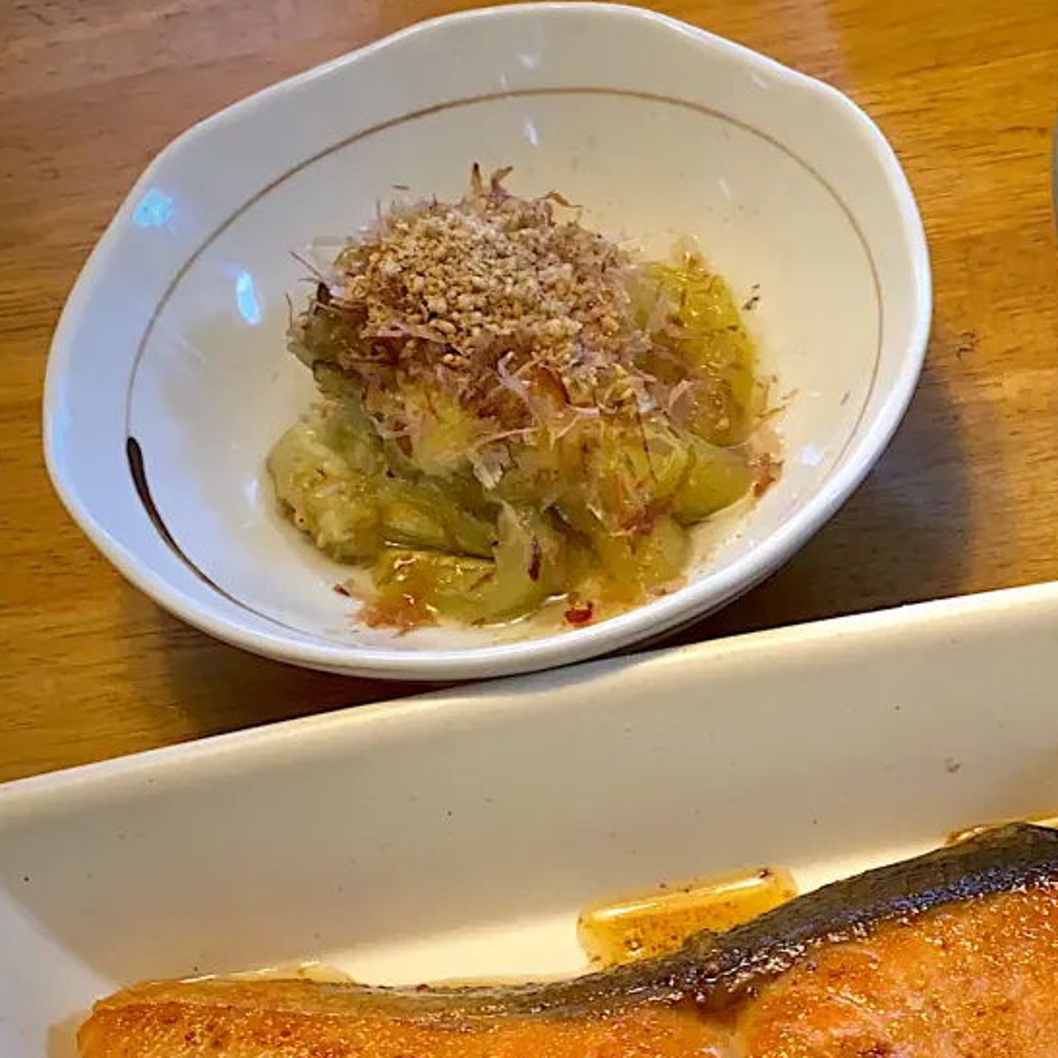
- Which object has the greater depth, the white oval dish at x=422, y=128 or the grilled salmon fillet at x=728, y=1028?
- The white oval dish.
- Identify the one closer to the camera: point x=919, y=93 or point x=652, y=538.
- Point x=652, y=538.
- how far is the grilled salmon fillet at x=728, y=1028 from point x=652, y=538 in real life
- 3.2 inches.
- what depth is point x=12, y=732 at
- 15.7 inches.
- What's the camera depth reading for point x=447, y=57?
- 16.7 inches.
